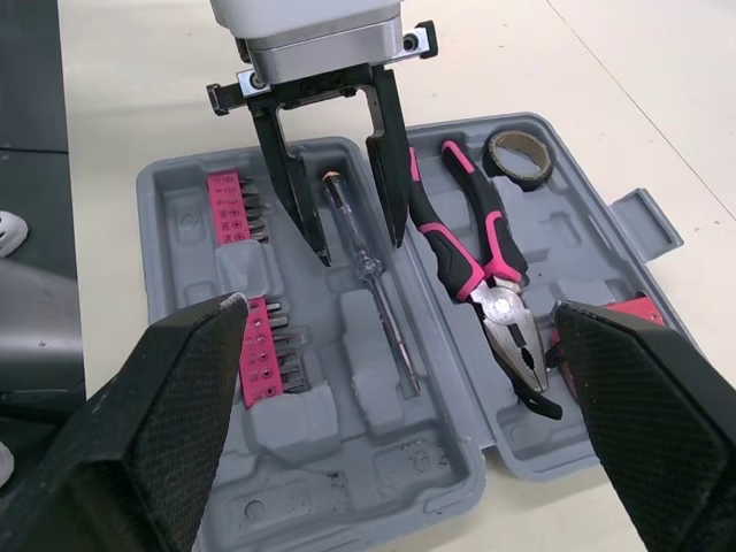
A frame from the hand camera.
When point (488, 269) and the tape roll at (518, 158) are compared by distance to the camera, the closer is point (488, 269).
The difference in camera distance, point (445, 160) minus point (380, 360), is 7 cm.
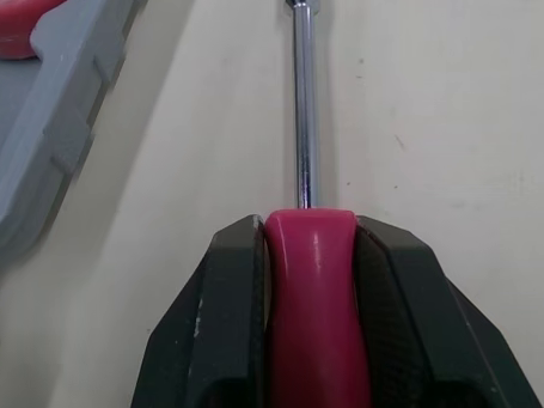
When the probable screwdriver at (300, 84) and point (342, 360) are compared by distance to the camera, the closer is point (342, 360).
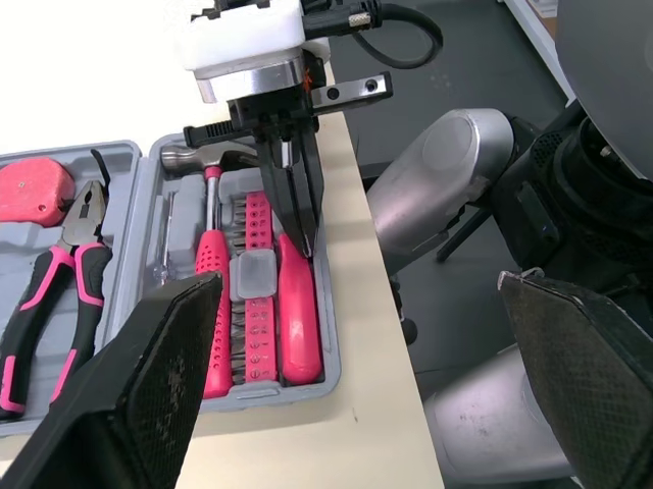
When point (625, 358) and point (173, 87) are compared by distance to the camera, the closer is point (625, 358).
